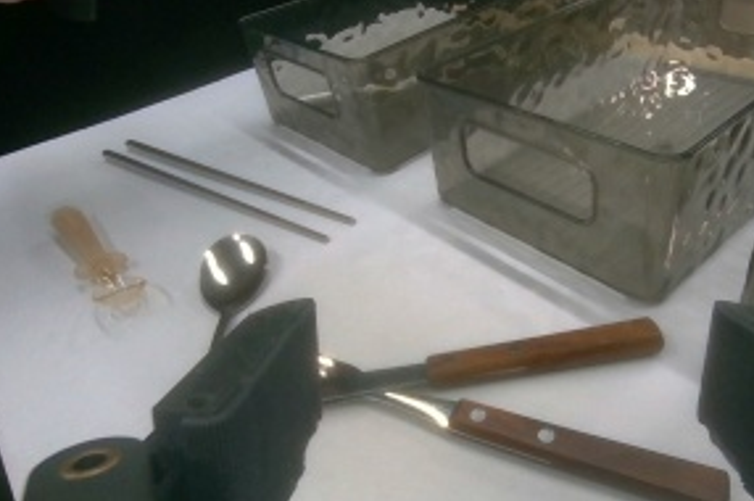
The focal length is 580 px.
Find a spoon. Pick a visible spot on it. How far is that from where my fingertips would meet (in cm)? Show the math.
Where the fingertips would meet: at (503, 329), depth ≈ 11.2 cm
Spoon: at (228, 267), depth ≈ 29.9 cm
Forward = object depth - fingertip depth = 29.9 - 11.2 = 18.7 cm
Right of the fingertips ≈ -12.9 cm
Down from the fingertips ≈ -2.1 cm
Straight-line distance = √(forward² + right² + down²) = √(18.7² + (-12.9)² + (-2.1)²) = 22.8 cm
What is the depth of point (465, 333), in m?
0.262
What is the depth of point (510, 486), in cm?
20.3
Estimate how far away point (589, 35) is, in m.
0.379
